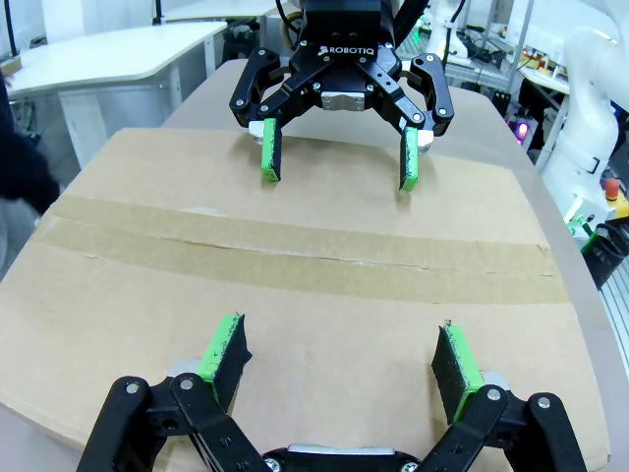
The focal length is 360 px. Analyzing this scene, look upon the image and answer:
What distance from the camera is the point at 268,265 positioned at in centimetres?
18.4

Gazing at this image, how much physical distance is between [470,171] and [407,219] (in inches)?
3.59

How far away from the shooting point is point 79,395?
0.397 ft

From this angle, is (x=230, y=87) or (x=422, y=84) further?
(x=230, y=87)

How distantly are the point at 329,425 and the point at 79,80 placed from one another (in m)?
0.981

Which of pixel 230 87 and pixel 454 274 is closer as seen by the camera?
pixel 454 274

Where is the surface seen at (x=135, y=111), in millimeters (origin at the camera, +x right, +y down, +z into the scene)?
(-904, -654, 1561)

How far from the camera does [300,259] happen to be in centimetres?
18.8

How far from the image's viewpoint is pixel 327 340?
0.507 ft

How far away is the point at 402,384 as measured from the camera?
14.0cm

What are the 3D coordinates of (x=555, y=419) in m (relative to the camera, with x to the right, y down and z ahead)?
(0.066, 0.049, 0.073)

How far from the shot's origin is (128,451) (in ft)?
0.230

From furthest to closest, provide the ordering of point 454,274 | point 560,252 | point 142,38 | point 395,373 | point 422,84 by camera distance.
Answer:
point 142,38
point 560,252
point 422,84
point 454,274
point 395,373

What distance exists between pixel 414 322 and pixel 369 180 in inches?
4.49

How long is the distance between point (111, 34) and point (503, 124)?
1372mm

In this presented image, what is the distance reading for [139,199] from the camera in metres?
0.215

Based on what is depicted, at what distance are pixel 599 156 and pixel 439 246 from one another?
0.529 m

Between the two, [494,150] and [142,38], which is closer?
[494,150]

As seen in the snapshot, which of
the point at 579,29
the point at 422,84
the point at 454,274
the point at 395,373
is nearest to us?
the point at 395,373

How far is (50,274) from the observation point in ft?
0.541

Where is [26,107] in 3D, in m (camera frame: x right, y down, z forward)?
(-2.084, -0.966, 1.837)

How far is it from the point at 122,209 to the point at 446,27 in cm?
163.4

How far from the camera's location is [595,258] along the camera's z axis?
0.482 meters
